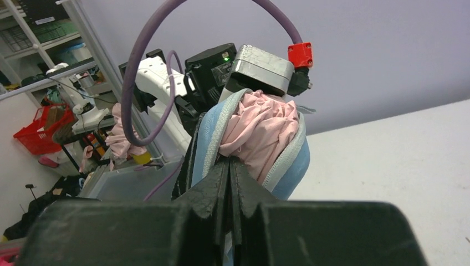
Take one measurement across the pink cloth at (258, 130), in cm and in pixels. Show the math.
Actual size ~ 3.2 cm
Edge pixels: (234, 114), (284, 148)
Apparent size = sqrt((284 - 234)**2 + (148 - 114)**2) = 60 px
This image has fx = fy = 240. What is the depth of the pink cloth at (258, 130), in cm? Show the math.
Depth = focal length * actual size / apparent size = 240 * 3.2 / 60 = 12.8 cm
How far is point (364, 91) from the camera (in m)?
0.727
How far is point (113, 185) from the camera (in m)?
0.817
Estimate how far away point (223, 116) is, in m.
0.127
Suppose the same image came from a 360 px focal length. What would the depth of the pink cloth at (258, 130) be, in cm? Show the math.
Depth = focal length * actual size / apparent size = 360 * 3.2 / 60 = 19.2 cm
